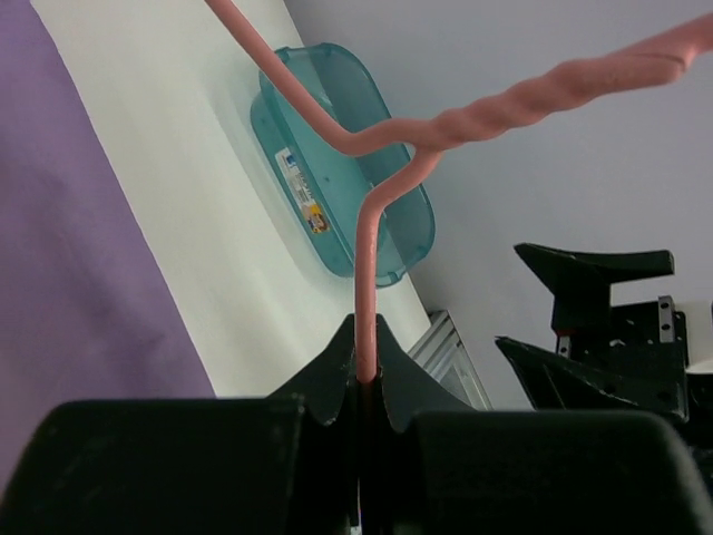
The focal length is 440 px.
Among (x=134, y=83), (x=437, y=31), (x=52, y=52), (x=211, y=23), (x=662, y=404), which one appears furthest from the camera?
(x=437, y=31)

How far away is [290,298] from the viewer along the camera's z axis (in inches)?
24.16

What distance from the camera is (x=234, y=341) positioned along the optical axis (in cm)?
53.6

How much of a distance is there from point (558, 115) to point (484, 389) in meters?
0.559

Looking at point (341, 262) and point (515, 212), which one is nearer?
point (341, 262)

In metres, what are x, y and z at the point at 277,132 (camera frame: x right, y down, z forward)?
(-0.113, -0.182, 0.581)

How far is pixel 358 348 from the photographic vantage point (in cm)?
11.0

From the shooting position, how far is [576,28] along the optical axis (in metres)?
0.576

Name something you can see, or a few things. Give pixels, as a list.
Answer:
- pink hanger (363,256)

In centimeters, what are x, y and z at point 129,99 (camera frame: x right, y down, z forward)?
(-27.3, -19.8, 50.6)

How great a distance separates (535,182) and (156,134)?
547mm

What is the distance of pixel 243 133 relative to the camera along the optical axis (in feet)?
2.019

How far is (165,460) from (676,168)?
710 millimetres

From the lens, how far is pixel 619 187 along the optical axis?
62.0 centimetres

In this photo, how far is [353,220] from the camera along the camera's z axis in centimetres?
74.7

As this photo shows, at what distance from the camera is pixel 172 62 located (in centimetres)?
55.8

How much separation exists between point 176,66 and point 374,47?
34.0cm

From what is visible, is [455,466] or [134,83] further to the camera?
[134,83]
